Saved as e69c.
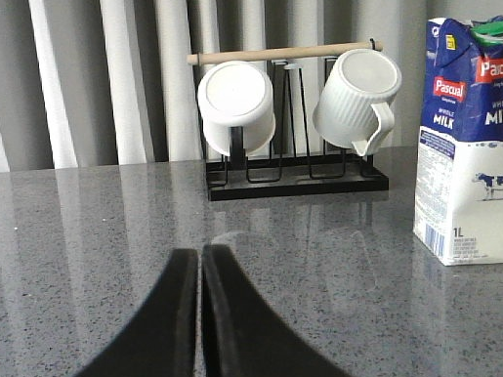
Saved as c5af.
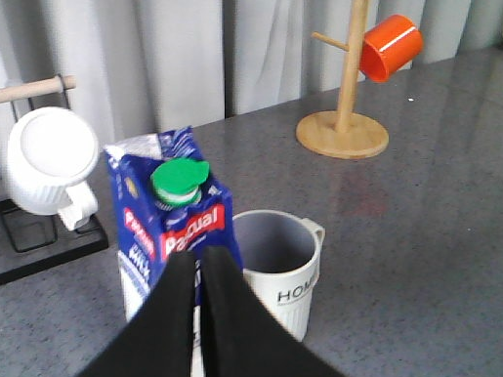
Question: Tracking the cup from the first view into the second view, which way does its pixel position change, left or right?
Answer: left

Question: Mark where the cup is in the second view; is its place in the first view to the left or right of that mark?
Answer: right

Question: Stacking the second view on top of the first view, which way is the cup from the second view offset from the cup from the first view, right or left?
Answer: left

